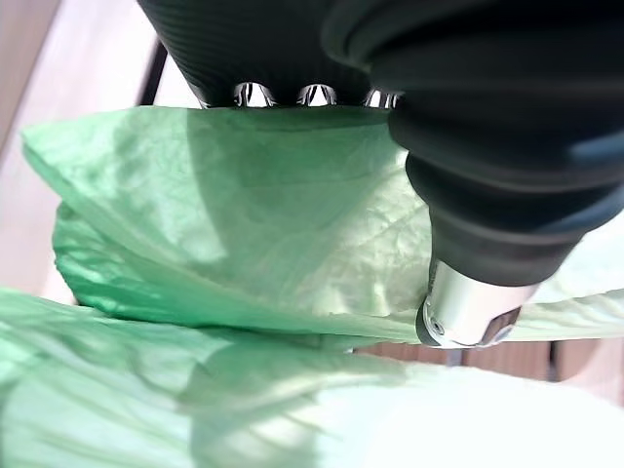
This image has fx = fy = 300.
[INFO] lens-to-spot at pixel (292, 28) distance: 6 centimetres.
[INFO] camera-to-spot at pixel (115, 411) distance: 12 centimetres.
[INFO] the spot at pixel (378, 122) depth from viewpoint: 10 centimetres.
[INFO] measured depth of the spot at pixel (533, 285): 8 centimetres.
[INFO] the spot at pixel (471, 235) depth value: 7 centimetres.
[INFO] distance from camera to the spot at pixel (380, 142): 10 centimetres.
